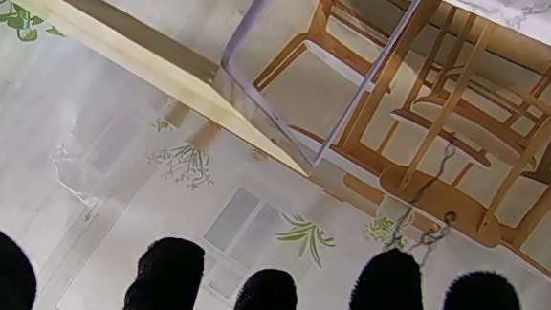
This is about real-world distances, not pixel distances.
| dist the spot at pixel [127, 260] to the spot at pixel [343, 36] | 45.7 cm |
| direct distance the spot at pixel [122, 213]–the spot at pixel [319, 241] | 28.2 cm |
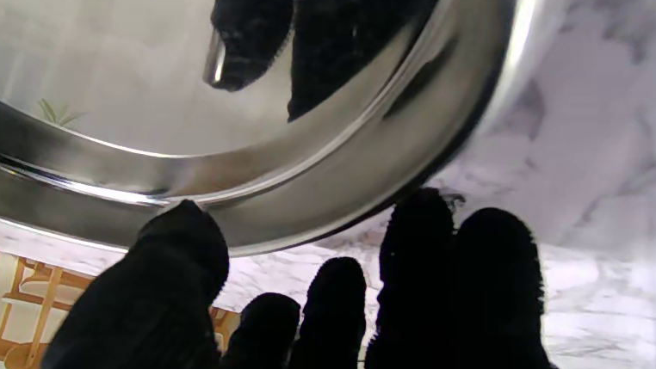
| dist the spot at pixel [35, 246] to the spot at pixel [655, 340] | 38.4 cm |
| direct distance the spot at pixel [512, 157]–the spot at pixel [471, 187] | 1.2 cm |
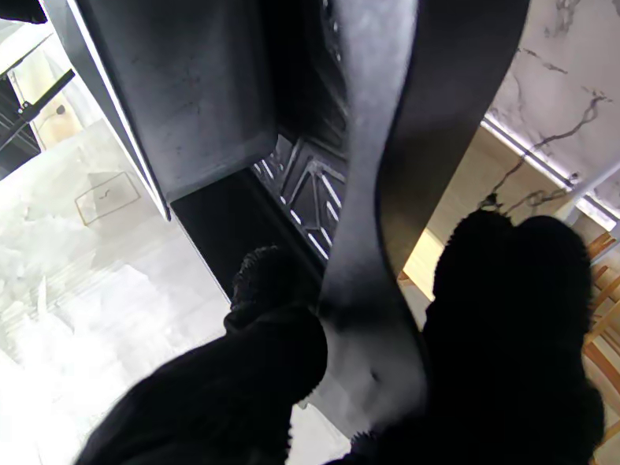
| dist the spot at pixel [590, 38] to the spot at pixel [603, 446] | 61.3 cm |
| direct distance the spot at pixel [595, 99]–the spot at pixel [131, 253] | 76.2 cm |
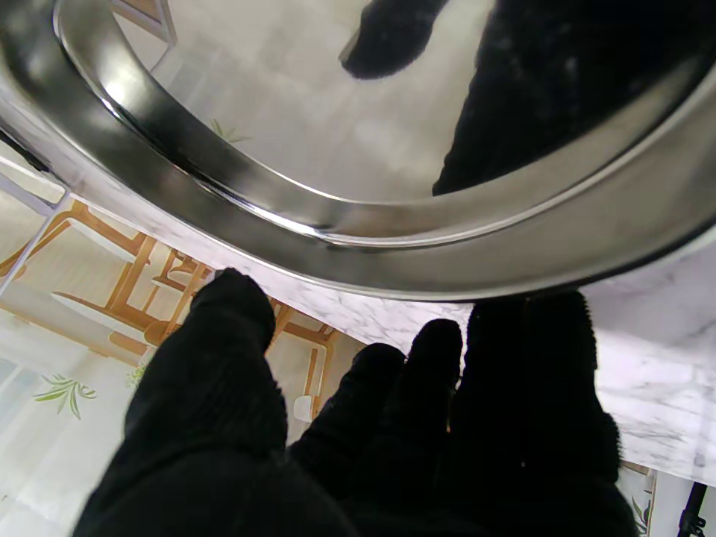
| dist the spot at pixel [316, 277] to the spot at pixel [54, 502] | 66.6 cm |
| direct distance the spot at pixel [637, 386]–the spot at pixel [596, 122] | 15.5 cm |
